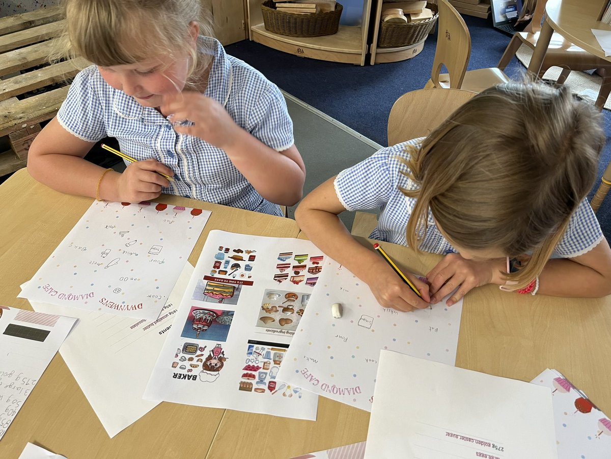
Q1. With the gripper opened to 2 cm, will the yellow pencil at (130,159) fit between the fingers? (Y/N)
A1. Y

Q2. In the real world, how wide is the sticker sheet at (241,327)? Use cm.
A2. Close to 22.8 cm.

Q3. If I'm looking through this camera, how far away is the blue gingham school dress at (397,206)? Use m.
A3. The depth is 1.023 m.

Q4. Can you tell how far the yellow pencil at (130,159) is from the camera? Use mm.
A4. It's roughly 1066 mm from the lens.

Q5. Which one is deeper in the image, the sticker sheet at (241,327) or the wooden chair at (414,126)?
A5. It's the wooden chair.

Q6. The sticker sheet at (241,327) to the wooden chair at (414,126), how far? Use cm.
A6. Close to 54.7 cm.

